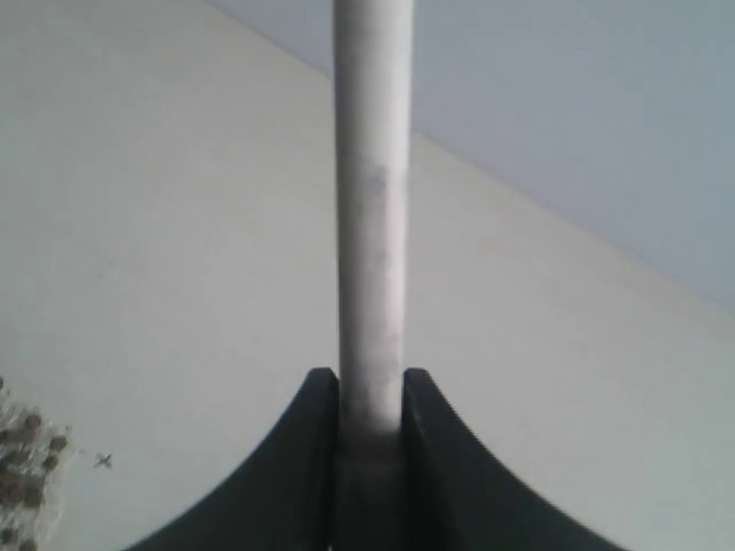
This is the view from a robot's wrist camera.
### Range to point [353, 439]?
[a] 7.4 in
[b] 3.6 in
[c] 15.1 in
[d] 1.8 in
b

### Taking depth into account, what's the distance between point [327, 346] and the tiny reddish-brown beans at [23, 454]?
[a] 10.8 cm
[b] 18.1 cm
b

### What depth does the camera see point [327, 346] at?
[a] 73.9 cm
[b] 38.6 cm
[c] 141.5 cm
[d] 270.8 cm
b

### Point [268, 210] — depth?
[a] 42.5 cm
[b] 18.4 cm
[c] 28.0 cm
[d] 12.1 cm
a

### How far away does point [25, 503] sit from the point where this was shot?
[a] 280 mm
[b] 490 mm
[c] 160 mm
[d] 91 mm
a

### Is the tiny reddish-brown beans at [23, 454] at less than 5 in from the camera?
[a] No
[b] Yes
a

